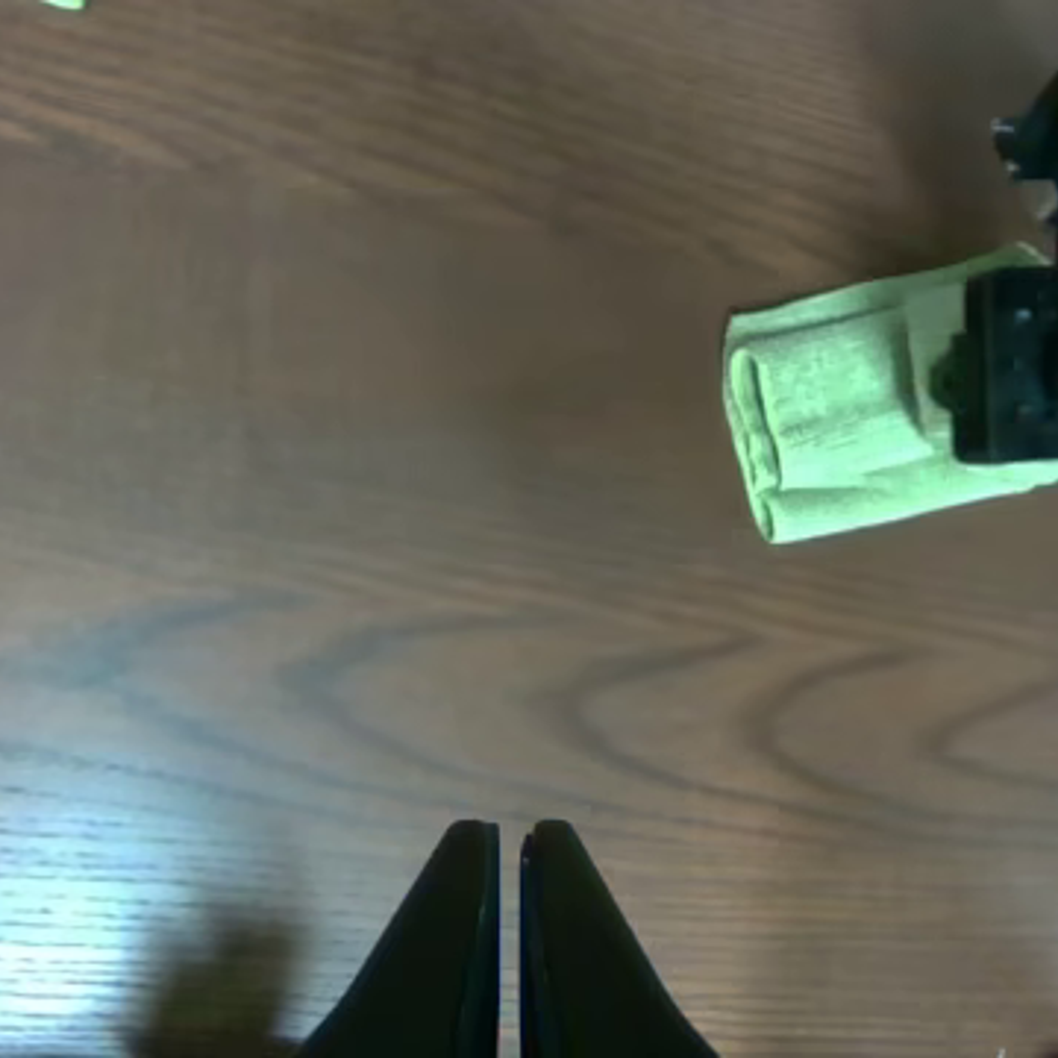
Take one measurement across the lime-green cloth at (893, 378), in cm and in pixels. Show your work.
Physical size ≈ 11.3 cm
Opposite edges: (873, 284), (923, 511)
Apparent size = √((923 - 873)² + (511 - 284)²) = 232 px
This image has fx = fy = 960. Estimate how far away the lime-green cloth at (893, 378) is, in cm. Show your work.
Depth = focal length · physical size / apparent size = 960 · 11.3 / 232 = 46.8 cm
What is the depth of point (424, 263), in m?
0.44
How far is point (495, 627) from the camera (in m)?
0.43
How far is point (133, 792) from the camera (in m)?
0.39
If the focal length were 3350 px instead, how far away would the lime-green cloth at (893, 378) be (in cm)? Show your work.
Depth = focal length · physical size / apparent size = 3350 · 11.3 / 232 = 163.2 cm
